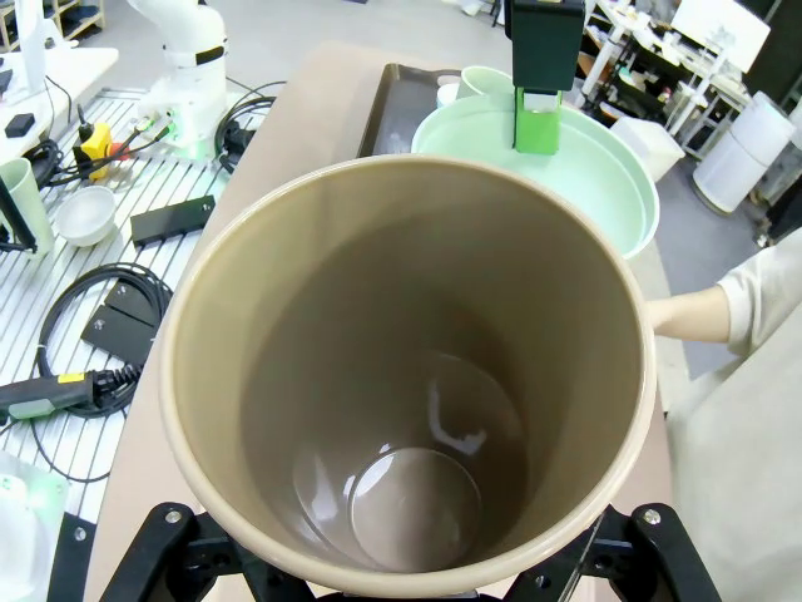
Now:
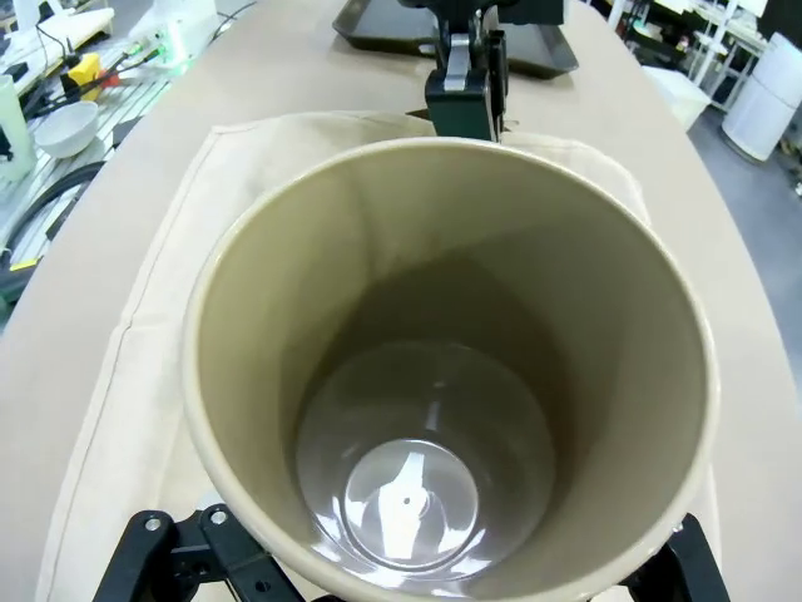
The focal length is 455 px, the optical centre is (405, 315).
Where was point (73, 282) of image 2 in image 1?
[162, 455]
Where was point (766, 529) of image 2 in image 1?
out of view
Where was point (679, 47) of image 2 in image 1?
[661, 98]
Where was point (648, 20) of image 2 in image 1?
[633, 68]
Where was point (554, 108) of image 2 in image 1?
hidden
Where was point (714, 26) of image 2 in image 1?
[699, 79]
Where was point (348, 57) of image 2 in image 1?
hidden
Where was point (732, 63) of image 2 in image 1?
[711, 113]
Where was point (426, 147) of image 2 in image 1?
moved
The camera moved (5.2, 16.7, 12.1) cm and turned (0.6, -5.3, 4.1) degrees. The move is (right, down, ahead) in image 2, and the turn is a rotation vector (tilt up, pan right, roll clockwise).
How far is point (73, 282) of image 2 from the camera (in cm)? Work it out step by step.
Match in image 1: (162, 455)
Lens distortion: too large to triangulate
Depth by eye ≈ 25.3 cm
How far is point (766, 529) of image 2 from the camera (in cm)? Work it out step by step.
Match in image 1: out of view, so can't triangulate
Depth by eye ≈ 20.2 cm
